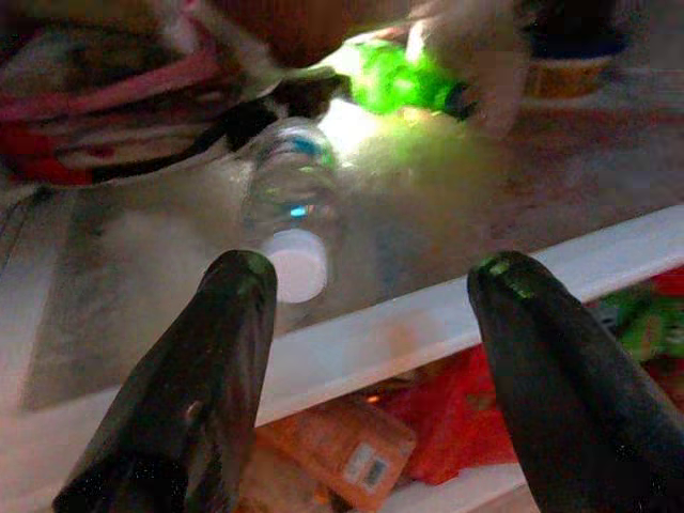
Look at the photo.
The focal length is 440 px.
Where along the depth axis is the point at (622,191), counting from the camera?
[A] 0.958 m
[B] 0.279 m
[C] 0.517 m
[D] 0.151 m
B
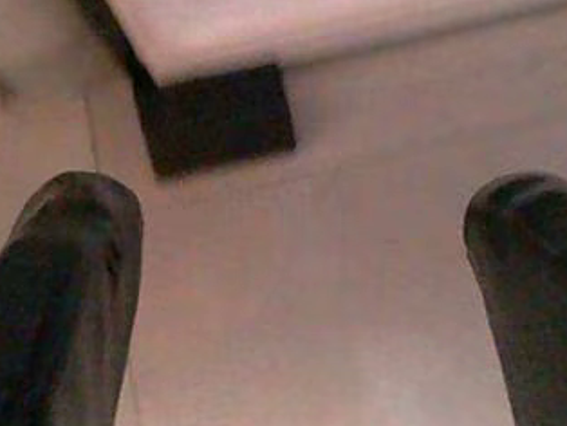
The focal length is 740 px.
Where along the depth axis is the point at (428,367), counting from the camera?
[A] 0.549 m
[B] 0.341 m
A
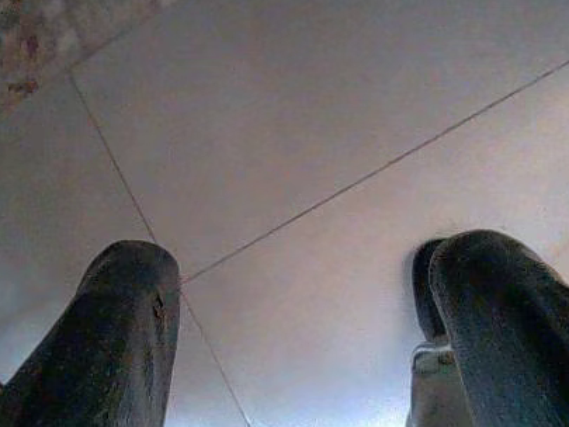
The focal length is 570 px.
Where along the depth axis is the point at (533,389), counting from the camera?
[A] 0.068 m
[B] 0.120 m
A
